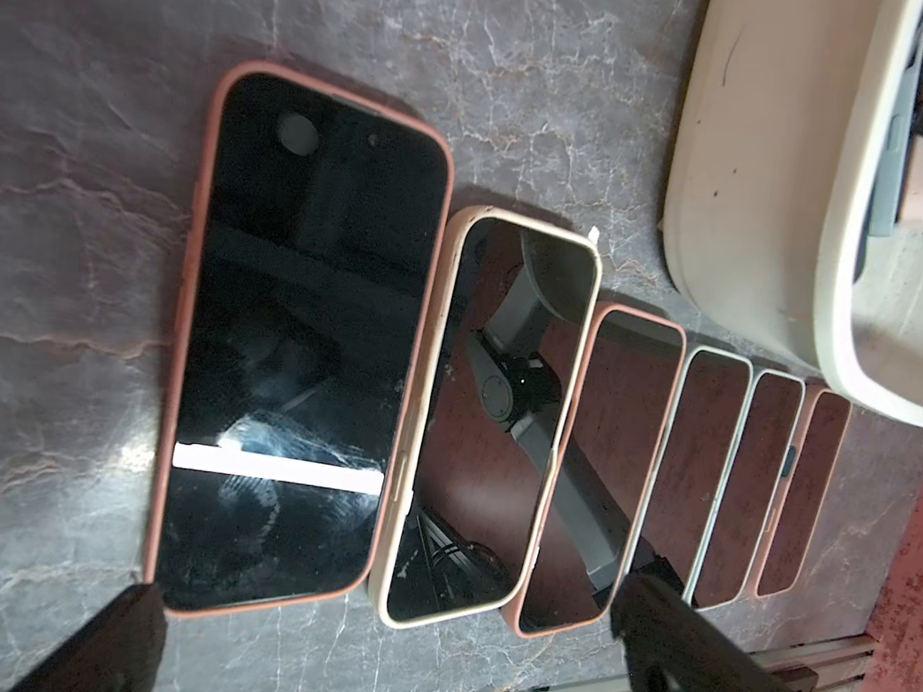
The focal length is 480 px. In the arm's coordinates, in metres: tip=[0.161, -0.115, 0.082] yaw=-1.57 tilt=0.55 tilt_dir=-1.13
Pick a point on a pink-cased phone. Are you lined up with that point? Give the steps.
Pink-cased phone: at (257, 67)
Where the gripper would land: (291, 456)
Gap right in the picture ≈ -0.003 m
Gap up in the picture ≈ 0.104 m
Picture right, in the arm's axes = (cos(yaw), sin(yaw)) = (cos(-1.57), sin(-1.57)) = (0.001, -1.000)
Picture up, in the arm's axes = (-sin(yaw), cos(yaw)) = (1.000, 0.001)
Move = gap right × picture right + gap up × picture up = -0.003 × (0.001, -1.000) + 0.104 × (1.000, 0.001) = (0.104, 0.003) m
Target = tip + move = (0.161, -0.115) + (0.104, 0.003) = (0.265, -0.112) m
Length of the move = √(0.104² + 0.003²) = 0.104 m
Lined up (within 0.02 m)? 0.104 ≥ 0.02, so no
